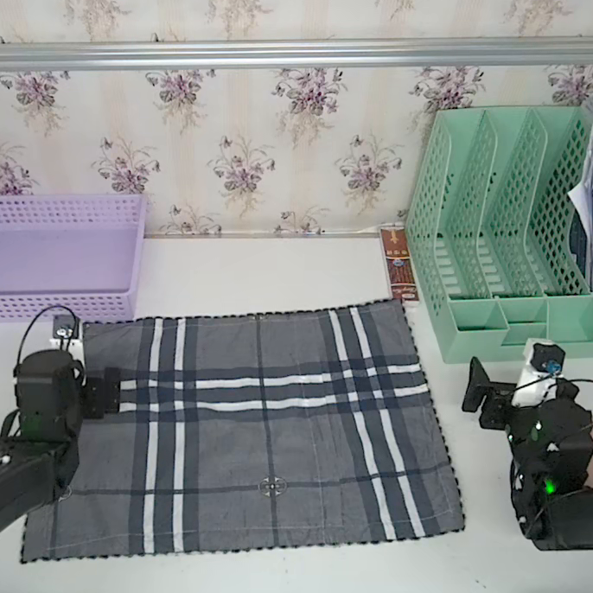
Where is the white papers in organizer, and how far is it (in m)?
(587, 200), 0.936 m
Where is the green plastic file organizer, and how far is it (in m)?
(526, 229), 1.090 m
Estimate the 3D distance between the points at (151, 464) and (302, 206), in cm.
57.3
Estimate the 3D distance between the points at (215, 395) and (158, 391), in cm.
9.1
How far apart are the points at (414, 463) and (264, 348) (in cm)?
30.2
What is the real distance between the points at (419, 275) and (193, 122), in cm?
49.2
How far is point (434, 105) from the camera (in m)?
1.074
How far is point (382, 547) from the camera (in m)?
0.858
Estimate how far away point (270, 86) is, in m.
1.048
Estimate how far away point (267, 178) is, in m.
1.180
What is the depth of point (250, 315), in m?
1.106
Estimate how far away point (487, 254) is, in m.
1.214
